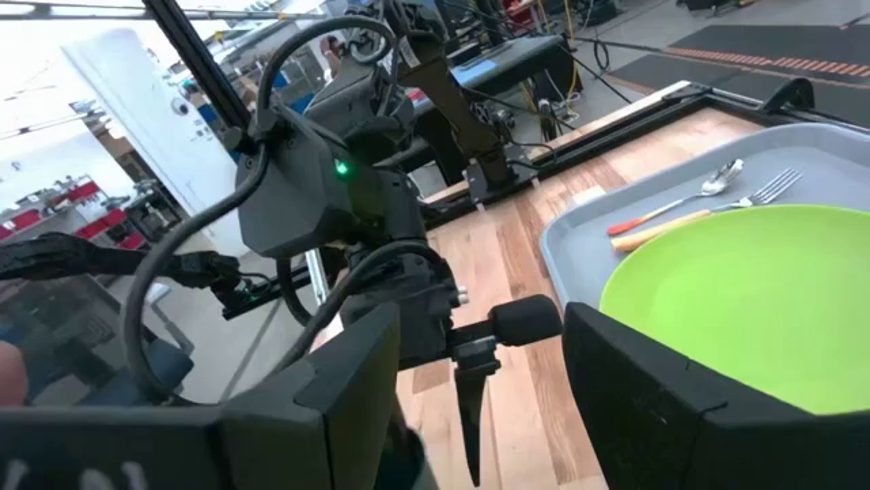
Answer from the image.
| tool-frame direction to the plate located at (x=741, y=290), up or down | down |
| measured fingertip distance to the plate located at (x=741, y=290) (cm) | 39.9 |
